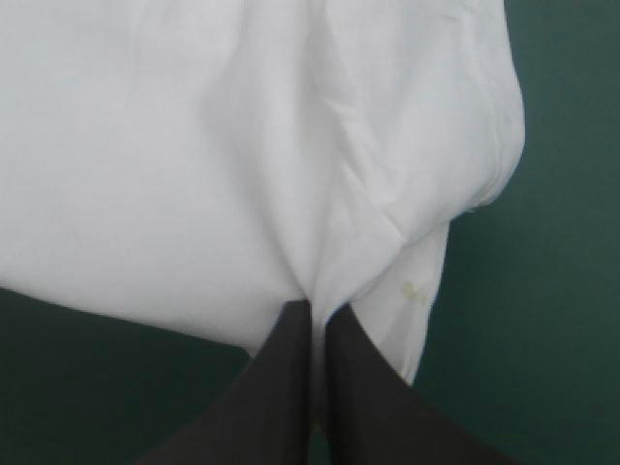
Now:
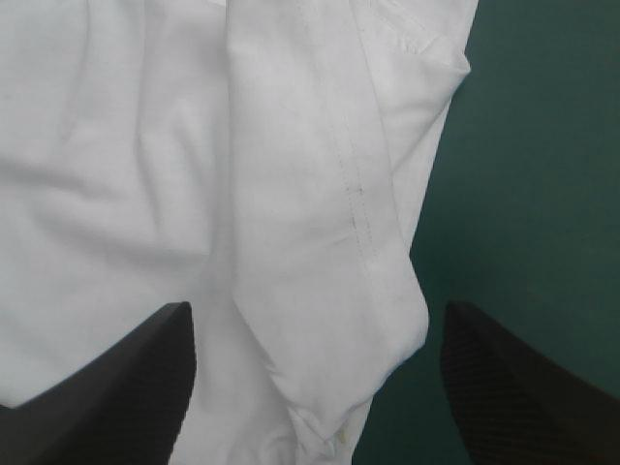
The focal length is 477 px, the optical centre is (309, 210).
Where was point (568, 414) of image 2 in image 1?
on the gripper
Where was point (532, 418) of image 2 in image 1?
on the gripper
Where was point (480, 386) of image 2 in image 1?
on the gripper
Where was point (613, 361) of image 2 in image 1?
out of view
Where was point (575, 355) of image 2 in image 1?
out of view
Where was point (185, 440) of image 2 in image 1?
out of view
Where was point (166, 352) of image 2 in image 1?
on the gripper
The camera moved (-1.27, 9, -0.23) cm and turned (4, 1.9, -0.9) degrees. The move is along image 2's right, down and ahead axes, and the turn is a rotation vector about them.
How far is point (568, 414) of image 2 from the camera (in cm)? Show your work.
Match in image 1: it moves with the camera, so can't triangulate
Estimated depth ≈ 7.2 cm
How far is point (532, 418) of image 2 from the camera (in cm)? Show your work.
Match in image 1: it moves with the camera, so can't triangulate
Estimated depth ≈ 7.7 cm
